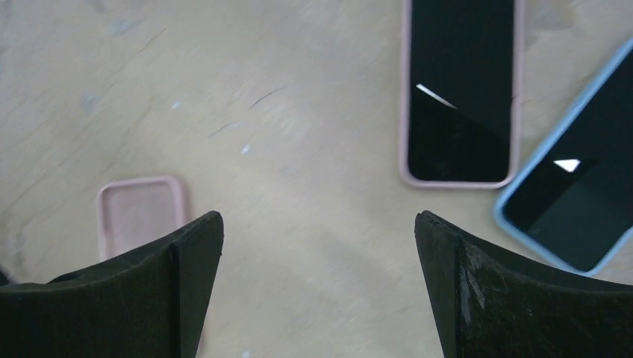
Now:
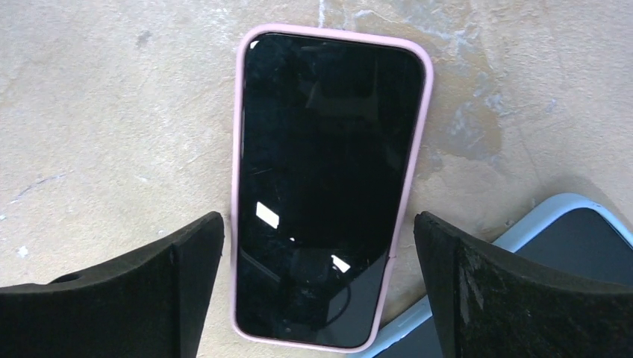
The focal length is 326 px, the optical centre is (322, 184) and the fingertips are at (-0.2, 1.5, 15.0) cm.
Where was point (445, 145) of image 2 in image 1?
[536, 25]
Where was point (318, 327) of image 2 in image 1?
[470, 166]
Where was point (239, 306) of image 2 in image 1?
[409, 154]
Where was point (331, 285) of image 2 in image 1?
[476, 126]
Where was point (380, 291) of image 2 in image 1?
[511, 131]
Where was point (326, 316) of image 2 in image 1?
[476, 154]
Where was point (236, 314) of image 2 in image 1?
[408, 160]
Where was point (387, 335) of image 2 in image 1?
[524, 168]
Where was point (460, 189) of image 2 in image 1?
[554, 52]
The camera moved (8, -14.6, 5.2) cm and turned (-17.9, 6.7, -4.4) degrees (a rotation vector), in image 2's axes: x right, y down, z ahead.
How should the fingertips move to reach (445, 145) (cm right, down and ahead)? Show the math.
Match in image 1: (536, 25)
Lens distortion: small
Corrected for the turn = (536, 25) rotated by (17.9, -6.7, 4.4) degrees = (541, -88)
Parallax in y = -88 - 145 = -233 px
Pixels from centre = -88 - 184 = -272 px
Depth = (focal length * move down - pixels from centre * move ahead) / parallax = (326 * (-14.6) - (-272) * 5.2) / (-233) = (-4759.6 - (-1414.4)) / (-233) = -3345.2 / (-233) = 14.4 cm
Right of the camera = (x - centre x) * depth / focal length = (445 - 322) * 14.4 / 326 = 5.4 cm
Down from the camera = (y - centre y) * depth / focal length = (145 - 184) * 14.4 / 326 = -1.7 cm
From the fingertips = (right, down, depth) - fingertips = (5.4, -1.7, 14.4) - (-0.2, 1.5, 15.0) = (5.6, -3.2, -0.6) cm
Between the fingers? no
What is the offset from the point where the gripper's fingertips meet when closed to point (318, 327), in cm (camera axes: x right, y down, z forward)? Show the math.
Match in image 1: (470, 166)
Lens distortion: small
Corrected for the turn = (470, 166) rotated by (17.9, -6.7, 4.4) degrees = (438, 72)
Parallax in y = 72 - 327 = -255 px
Pixels from centre = 72 - 184 = -112 px
Depth = (focal length * move down - pixels from centre * move ahead) / parallax = (326 * (-14.6) - (-112) * 5.2) / (-255) = (-4759.6 - (-582.4)) / (-255) = -4177.2 / (-255) = 16.4 cm
Right of the camera = (x - centre x) * depth / focal length = (318 - 322) * 16.4 / 326 = -0.2 cm
Down from the camera = (y - centre y) * depth / focal length = (327 - 184) * 16.4 / 326 = 7.2 cm
From the fingertips = (right, down, depth) - fingertips = (-0.2, 7.2, 16.4) - (-0.2, 1.5, 15.0) = (0.0, 5.7, 1.4) cm
Between the fingers? no
